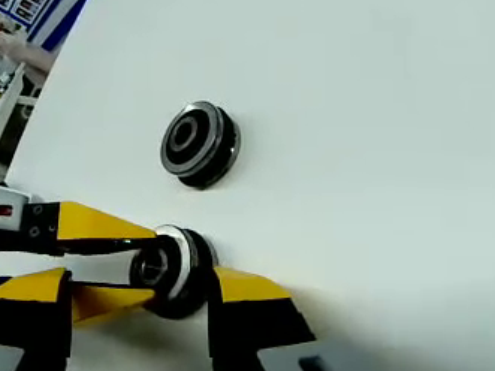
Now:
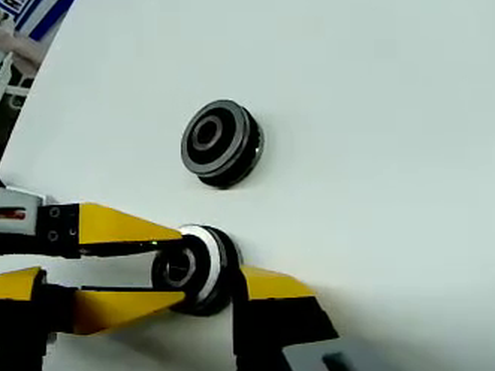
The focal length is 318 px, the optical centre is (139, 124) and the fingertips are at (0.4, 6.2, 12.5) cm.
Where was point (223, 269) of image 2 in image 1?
[193, 269]
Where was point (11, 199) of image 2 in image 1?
[0, 198]
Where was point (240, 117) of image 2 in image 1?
[214, 117]
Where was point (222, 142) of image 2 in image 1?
[196, 143]
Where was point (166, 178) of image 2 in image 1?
[144, 178]
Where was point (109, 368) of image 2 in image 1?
[90, 366]
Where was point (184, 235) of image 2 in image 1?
[159, 235]
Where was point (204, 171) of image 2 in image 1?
[179, 171]
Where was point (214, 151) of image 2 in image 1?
[189, 151]
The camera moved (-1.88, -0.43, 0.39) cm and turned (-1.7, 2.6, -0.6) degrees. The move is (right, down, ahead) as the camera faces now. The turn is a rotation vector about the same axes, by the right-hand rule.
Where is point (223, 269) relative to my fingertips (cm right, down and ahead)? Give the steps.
Match in image 1: (193, 269)
Lens distortion: too large to triangulate
Depth ≈ 11.8 cm
Right of the camera ≈ 3.4 cm
Down from the camera ≈ 6.0 cm
Offset = (right, down, depth) - fingertips = (3.4, 6.0, 11.8) - (0.4, 6.2, 12.5) = (3.0, -0.2, -0.7) cm
Between the fingers? maybe
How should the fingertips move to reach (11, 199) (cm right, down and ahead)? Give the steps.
Match in image 1: (0, 198)
Lens distortion: too large to triangulate
Depth ≈ 14.9 cm
Right of the camera ≈ -6.5 cm
Down from the camera ≈ 3.8 cm
Offset = (right, down, depth) - fingertips = (-6.5, 3.8, 14.9) - (0.4, 6.2, 12.5) = (-6.9, -2.4, 2.4) cm
Between the fingers? no
